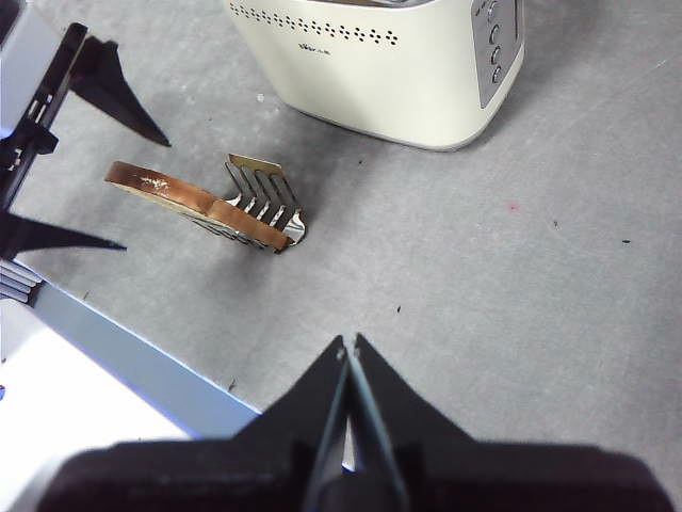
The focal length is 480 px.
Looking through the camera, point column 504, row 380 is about 35.9 cm away.
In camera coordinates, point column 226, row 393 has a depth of 42.7 cm.
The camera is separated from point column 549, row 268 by 38.4 cm.
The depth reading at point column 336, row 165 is 49.6 cm.
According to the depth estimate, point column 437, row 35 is 33.1 cm from the camera.
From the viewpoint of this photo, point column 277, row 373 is 41.8 cm away.
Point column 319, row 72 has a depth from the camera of 42.6 cm.
